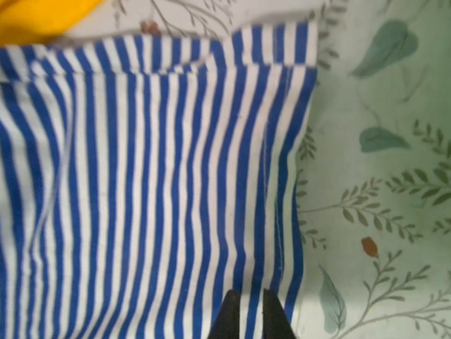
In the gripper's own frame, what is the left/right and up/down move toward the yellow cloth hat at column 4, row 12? 122 mm to the left, 111 mm up.
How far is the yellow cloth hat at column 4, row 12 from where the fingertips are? 179 mm.
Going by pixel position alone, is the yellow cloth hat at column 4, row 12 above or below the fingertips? Above.
